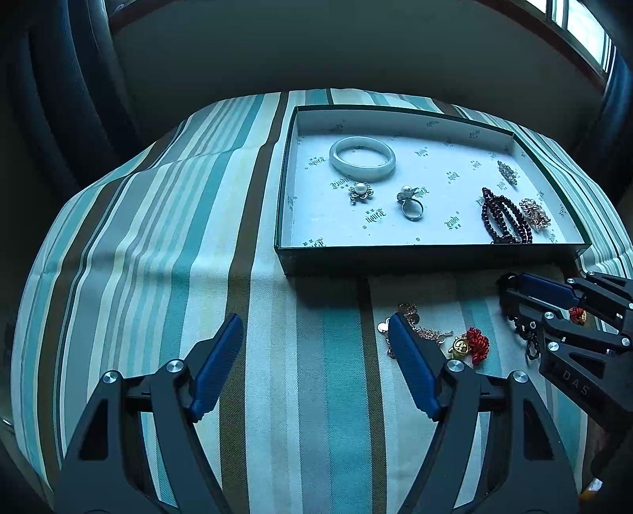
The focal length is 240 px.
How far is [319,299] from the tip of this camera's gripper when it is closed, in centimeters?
2.9

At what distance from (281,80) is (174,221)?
1.920ft

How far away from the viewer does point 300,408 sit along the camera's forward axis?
0.398 feet

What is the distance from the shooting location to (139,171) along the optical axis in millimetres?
318

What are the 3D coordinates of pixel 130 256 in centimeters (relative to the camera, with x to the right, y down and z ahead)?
(-17.4, 0.0, 18.0)

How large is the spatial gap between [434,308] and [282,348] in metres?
0.10

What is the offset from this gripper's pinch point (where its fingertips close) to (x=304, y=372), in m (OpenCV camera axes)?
(-0.007, 0.034, 0.003)

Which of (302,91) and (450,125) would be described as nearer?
(450,125)

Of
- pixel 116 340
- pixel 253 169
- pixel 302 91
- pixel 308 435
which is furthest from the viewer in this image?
pixel 302 91

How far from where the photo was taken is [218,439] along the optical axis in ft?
0.35

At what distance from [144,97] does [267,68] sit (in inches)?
16.41

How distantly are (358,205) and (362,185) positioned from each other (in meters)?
0.02

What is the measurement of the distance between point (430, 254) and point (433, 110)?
38.4cm

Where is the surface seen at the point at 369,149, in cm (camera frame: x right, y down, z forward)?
(6.0, -12.0, 24.9)

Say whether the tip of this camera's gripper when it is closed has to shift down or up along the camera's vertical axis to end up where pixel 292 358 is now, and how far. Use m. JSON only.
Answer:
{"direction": "down", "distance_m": 0.027}

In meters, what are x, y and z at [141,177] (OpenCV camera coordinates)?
(-0.233, -0.105, 0.251)

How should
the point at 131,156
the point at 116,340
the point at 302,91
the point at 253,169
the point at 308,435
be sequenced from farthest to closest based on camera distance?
the point at 131,156
the point at 302,91
the point at 253,169
the point at 116,340
the point at 308,435

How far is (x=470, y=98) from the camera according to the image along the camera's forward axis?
557 millimetres

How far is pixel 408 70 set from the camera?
20.38 inches

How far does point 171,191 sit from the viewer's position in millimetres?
227

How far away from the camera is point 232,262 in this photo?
17.5 cm

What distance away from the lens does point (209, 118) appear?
36.9 centimetres

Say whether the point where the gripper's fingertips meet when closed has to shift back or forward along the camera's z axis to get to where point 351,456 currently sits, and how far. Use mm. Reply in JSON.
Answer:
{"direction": "back", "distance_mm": 27}

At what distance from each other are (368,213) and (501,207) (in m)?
0.15

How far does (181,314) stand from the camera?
154mm

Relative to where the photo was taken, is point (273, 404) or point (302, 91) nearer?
point (273, 404)
